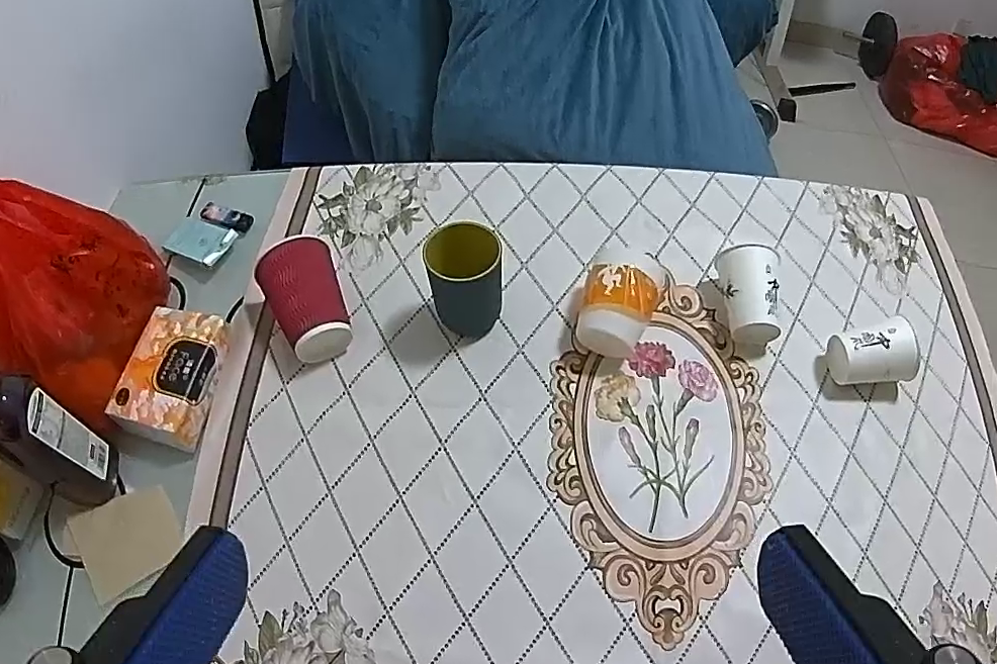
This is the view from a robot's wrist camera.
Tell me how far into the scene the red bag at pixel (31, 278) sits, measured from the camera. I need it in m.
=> 0.478
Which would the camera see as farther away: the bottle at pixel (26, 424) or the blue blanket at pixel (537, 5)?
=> blue blanket
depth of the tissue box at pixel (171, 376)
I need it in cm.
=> 55.0
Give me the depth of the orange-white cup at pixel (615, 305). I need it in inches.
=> 22.1
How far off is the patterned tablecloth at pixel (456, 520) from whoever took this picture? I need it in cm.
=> 53.0
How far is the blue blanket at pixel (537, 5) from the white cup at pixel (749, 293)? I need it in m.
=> 0.525
